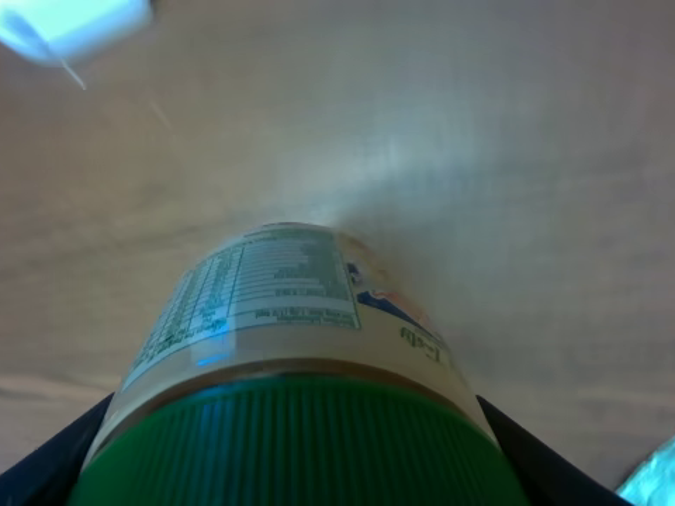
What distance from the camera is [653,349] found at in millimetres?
249

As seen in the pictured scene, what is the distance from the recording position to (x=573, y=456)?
256 millimetres

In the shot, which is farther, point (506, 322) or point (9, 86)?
point (9, 86)

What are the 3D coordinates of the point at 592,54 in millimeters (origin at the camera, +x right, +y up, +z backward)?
(132, 103, -245)

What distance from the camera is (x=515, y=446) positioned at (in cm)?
7.2

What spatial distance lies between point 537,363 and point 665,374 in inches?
2.47

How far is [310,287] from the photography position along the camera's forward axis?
83 millimetres

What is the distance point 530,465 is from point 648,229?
228 mm

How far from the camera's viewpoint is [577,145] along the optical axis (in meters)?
0.248

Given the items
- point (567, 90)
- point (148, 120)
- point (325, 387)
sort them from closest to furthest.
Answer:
1. point (325, 387)
2. point (567, 90)
3. point (148, 120)

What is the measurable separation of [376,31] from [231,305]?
224mm

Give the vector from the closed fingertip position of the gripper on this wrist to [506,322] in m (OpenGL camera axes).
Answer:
(0.099, -0.004, -0.162)

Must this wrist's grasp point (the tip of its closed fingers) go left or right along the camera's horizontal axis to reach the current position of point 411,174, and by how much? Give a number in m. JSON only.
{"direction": "right", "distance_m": 0.048}

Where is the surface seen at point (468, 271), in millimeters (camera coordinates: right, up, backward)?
(72, -10, -257)

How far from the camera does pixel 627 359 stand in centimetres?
25.1

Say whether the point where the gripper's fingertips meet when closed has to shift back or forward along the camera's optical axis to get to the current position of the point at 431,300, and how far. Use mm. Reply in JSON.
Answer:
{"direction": "forward", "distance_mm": 165}

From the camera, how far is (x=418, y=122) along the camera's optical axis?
25.5 cm

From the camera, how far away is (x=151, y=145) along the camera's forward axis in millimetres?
272

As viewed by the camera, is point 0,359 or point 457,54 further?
point 0,359

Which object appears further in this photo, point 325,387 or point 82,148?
point 82,148

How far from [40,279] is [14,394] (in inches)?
3.23

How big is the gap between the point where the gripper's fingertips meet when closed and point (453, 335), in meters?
0.180

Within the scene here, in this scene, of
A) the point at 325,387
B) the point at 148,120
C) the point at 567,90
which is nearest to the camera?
the point at 325,387

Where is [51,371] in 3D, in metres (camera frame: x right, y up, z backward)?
(-0.189, -0.079, -0.287)

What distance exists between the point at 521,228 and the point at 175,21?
234 mm

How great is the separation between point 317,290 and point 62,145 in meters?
0.271

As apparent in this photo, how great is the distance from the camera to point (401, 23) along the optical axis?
253 millimetres
